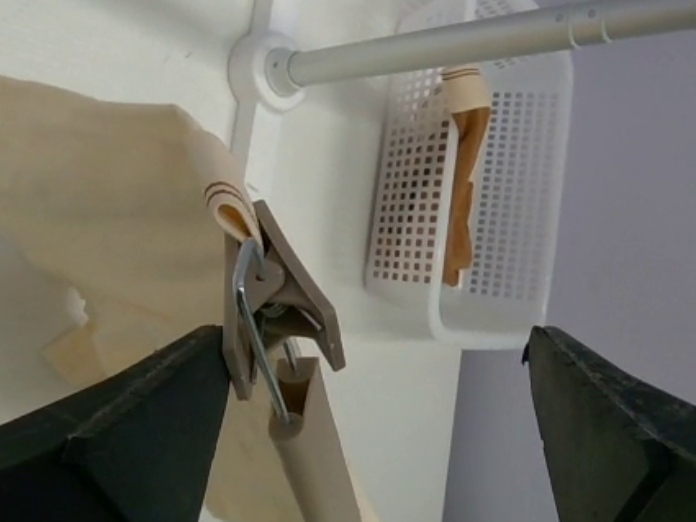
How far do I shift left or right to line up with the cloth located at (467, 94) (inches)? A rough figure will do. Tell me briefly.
Approximately 2 inches to the right.

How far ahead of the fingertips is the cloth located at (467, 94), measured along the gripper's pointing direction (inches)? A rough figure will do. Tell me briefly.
14 inches ahead.

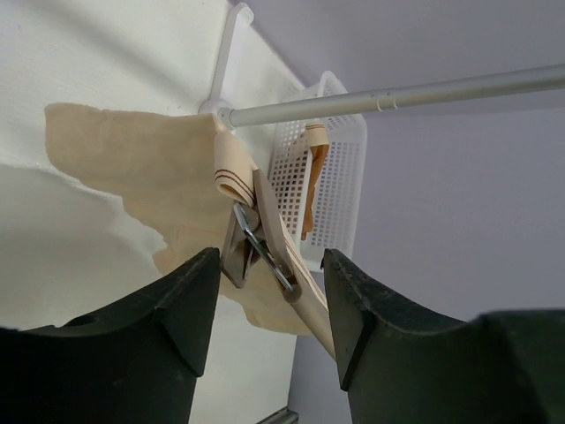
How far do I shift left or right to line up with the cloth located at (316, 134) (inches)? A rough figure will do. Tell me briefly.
Approximately 2 inches to the right.

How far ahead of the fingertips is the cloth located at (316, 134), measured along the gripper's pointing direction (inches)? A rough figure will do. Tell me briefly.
14 inches ahead.

